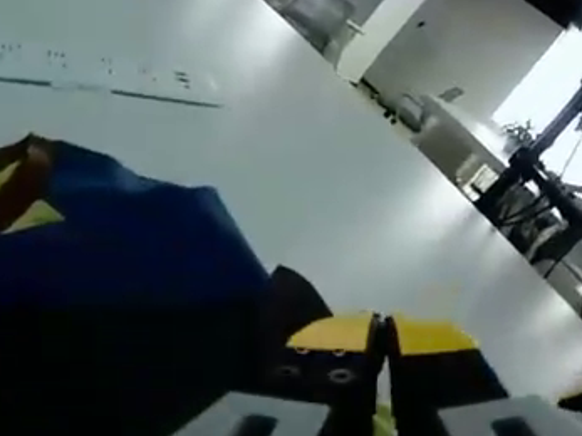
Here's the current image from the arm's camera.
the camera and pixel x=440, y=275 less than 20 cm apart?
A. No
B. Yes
A. No
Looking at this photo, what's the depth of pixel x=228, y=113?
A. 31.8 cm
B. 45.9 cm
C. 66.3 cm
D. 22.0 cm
A. 31.8 cm
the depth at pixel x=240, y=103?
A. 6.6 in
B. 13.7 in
B. 13.7 in
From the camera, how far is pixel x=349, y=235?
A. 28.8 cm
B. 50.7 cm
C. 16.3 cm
A. 28.8 cm
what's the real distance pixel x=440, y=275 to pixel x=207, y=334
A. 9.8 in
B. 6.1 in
A. 9.8 in
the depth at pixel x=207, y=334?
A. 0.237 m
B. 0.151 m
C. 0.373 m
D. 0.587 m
B. 0.151 m
